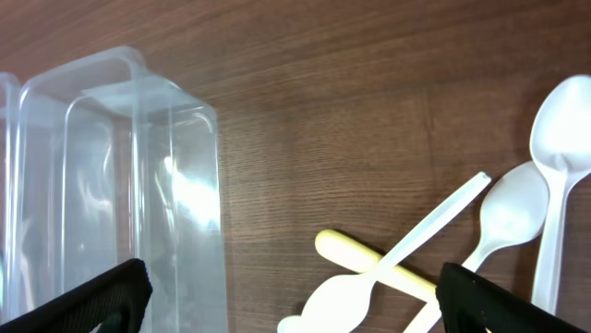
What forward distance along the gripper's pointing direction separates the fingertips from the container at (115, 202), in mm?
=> 203 mm ahead.
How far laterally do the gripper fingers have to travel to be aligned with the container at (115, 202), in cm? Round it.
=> Maybe 19 cm left.
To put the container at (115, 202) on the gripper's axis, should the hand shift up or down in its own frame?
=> Go down.
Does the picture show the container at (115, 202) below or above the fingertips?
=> The container at (115, 202) appears above the fingertips in the picture.
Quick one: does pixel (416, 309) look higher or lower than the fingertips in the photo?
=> In the photo, pixel (416, 309) appears lower than the fingertips.
